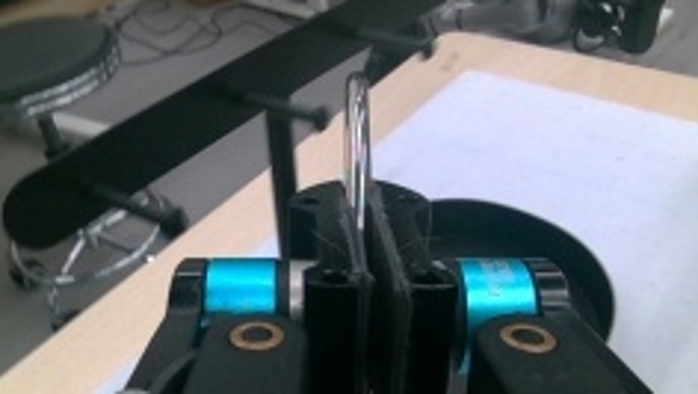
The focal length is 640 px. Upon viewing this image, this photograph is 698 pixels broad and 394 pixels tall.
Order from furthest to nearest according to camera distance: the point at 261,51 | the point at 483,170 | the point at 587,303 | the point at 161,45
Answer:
the point at 161,45, the point at 483,170, the point at 587,303, the point at 261,51

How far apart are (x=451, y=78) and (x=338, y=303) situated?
572 millimetres

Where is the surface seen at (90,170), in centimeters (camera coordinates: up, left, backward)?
(0.8, 7.7, -18.5)

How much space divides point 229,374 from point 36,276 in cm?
141.9

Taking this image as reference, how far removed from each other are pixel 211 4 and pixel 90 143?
251.5cm

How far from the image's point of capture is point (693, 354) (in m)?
0.357

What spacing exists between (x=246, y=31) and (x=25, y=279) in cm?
130.3

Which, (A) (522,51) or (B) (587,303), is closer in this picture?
(B) (587,303)

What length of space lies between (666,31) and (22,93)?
1953 mm

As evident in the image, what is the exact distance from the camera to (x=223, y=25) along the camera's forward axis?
2378mm

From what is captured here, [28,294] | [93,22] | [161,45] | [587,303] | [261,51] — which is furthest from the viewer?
[161,45]

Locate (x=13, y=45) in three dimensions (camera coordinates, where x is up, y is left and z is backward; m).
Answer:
(0.255, 0.566, -1.050)

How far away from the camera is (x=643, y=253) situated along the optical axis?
1.382 feet

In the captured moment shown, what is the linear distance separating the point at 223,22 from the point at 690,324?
2.246 m

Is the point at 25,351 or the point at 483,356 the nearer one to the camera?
the point at 483,356

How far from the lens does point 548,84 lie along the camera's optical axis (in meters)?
0.623

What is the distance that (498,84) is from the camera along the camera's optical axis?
0.606 m

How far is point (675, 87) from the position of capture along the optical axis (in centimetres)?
61.3

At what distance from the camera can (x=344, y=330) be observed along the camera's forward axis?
0.085 metres

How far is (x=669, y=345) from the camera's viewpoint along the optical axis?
36.3 cm

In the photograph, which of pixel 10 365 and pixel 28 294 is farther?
pixel 28 294

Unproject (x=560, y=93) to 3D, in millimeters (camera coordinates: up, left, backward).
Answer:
(90, -184, -586)

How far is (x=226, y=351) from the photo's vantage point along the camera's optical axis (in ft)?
0.232
